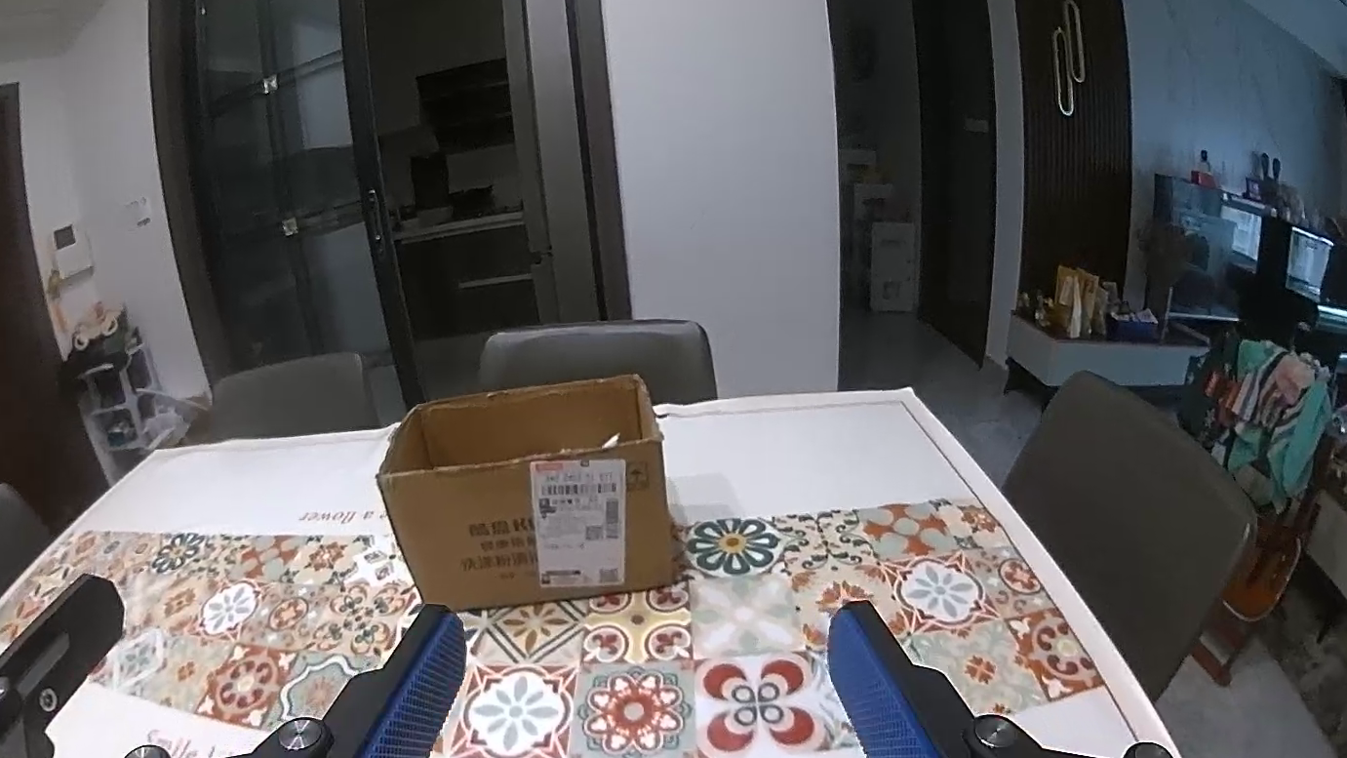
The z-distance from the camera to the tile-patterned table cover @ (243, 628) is 50 centimeters.
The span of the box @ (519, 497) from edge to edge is 23 centimeters.
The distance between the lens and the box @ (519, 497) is 46 centimeters.
